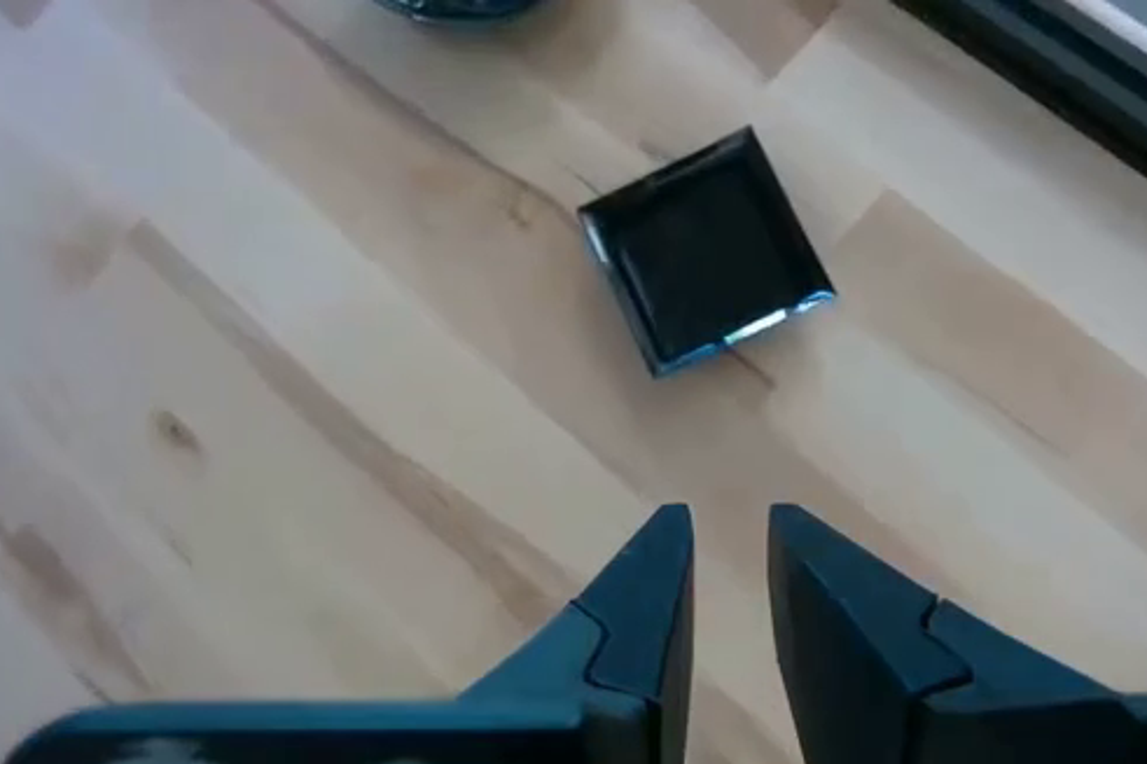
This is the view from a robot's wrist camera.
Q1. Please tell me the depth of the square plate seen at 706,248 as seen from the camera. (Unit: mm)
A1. about 250 mm

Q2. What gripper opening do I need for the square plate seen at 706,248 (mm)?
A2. about 64 mm

